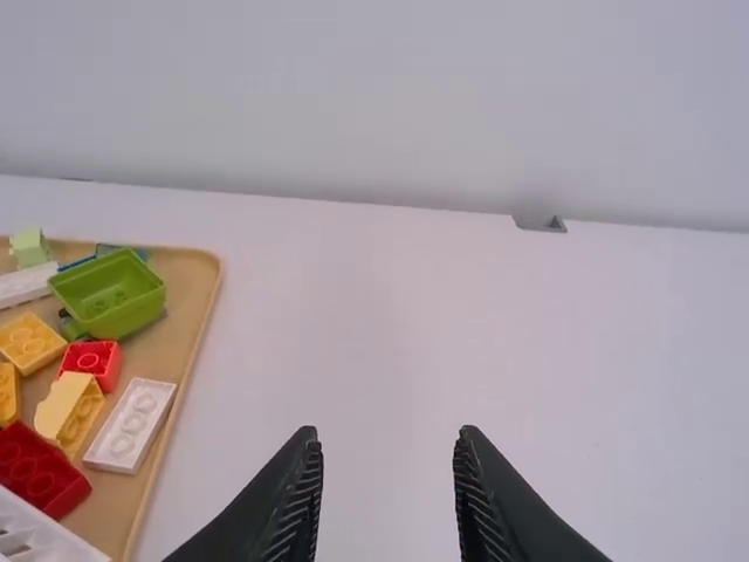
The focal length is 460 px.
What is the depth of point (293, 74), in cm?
48.7
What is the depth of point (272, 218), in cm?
51.7
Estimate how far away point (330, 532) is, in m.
0.282
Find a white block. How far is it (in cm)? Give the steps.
Location: (131, 426)
Edge pixels: (106, 470), (161, 382)
Apparent size = √((161 - 106)² + (470 - 382)²) = 104 px
True size ≈ 6.6 cm
Depth = focal length × true size / apparent size = 460 × 6.6 / 104 = 29.2 cm
